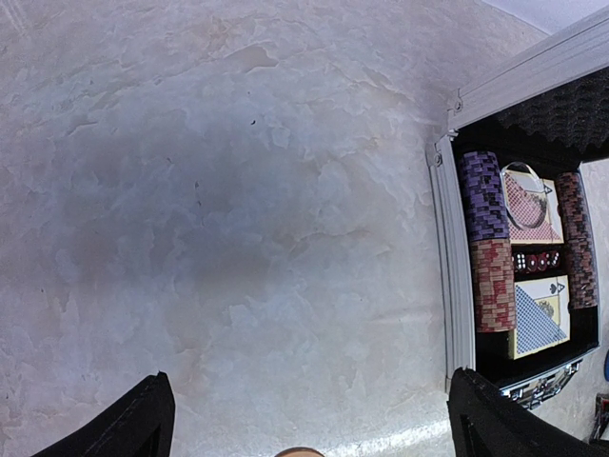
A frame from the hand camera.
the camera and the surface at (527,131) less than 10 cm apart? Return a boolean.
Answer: False
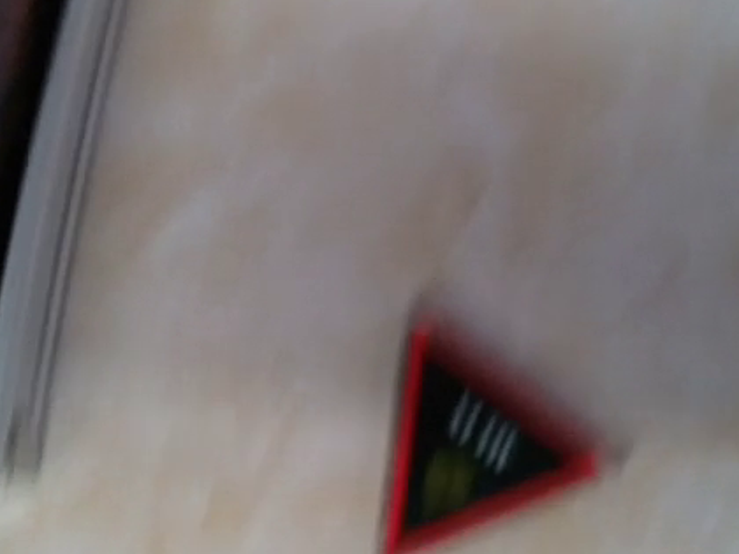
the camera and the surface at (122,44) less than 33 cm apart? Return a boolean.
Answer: True
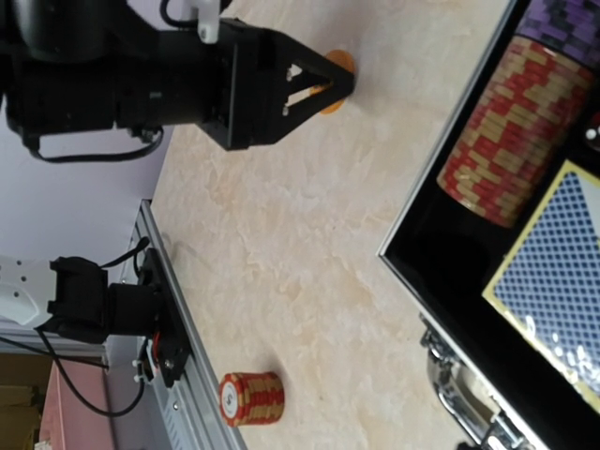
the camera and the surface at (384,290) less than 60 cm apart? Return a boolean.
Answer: True
